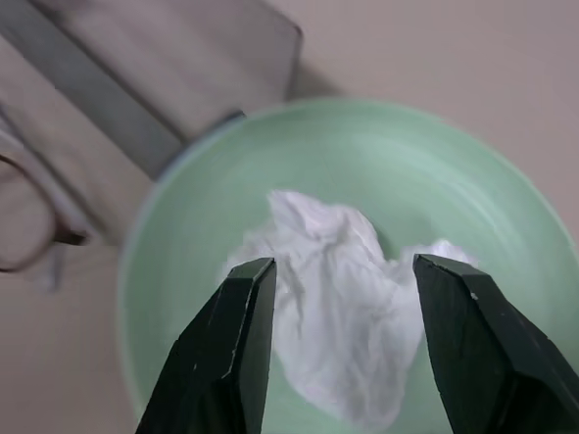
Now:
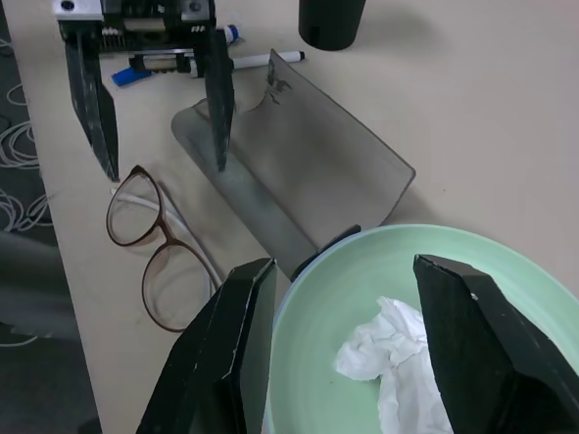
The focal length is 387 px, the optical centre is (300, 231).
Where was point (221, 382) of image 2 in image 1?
on the gripper
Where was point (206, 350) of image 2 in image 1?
on the gripper
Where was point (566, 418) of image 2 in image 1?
on the gripper
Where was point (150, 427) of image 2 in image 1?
on the gripper
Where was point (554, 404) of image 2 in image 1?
on the gripper
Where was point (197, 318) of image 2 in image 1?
on the gripper
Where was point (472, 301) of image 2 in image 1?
on the gripper
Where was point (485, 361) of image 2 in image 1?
on the gripper
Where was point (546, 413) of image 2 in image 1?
on the gripper
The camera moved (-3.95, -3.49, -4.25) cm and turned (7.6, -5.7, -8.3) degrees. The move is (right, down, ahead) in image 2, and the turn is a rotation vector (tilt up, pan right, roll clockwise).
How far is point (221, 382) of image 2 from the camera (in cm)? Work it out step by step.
Match in image 1: it moves with the camera, so can't triangulate
Estimated depth ≈ 5.5 cm
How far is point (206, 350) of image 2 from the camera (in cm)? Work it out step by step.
Match in image 1: it moves with the camera, so can't triangulate
Estimated depth ≈ 5.8 cm
